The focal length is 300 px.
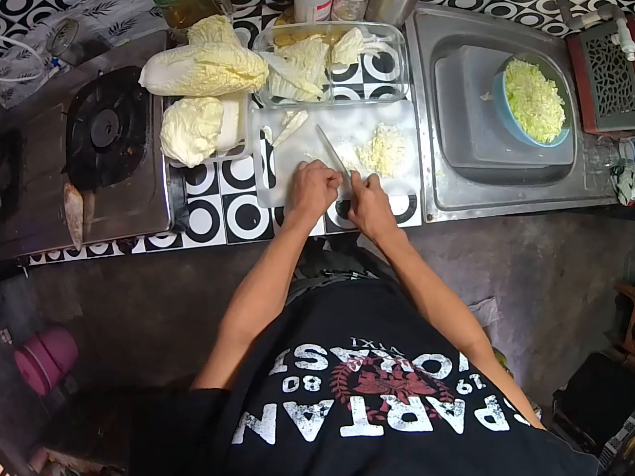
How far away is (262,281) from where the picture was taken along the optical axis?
1.275ft

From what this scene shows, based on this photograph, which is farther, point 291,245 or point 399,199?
point 399,199

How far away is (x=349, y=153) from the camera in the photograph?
0.563 m

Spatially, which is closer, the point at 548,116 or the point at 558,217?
the point at 548,116

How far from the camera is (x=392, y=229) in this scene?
48.6 centimetres

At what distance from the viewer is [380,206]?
491mm

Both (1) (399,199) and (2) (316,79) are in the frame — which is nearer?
(2) (316,79)

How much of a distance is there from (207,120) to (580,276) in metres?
2.277

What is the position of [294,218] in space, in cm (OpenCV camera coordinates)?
(-3.6, -3.1, 47.6)

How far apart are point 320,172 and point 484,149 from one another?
1.147ft

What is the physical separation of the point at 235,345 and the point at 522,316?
72.00 inches

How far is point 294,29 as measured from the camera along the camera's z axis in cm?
50.5

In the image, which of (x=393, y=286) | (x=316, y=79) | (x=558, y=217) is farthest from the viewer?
(x=558, y=217)

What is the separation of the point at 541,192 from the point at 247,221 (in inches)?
27.16

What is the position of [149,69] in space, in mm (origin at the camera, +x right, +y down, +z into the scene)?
(-279, -266, 371)

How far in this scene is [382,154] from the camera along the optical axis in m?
0.553

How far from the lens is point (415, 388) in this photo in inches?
8.83

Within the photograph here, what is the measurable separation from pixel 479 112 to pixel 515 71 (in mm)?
125

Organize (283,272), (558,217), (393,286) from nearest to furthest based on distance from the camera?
(283,272) < (393,286) < (558,217)

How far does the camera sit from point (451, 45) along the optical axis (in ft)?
1.837

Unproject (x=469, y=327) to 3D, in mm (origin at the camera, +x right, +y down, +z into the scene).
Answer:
(207, 125, 363)

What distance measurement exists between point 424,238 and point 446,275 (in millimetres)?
245

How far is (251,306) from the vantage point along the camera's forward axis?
0.362 meters
